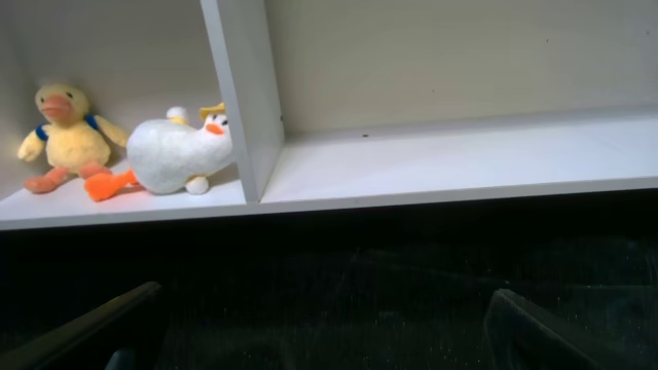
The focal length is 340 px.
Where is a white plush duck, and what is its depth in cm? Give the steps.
Pixel: (179, 153)
Edges: (154, 120), (161, 194)
Span in pixels = √((161 − 154)² + (194 − 120)²) = 74 px
Physical span ≈ 7.6 cm
Depth = focal length × physical span ÷ span in pixels = 340 × 7.6 ÷ 74 = 34.9 cm
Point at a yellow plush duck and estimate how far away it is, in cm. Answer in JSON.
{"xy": [69, 137], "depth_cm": 40.1}
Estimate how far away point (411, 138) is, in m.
0.431
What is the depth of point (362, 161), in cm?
38.4
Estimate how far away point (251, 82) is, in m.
0.331
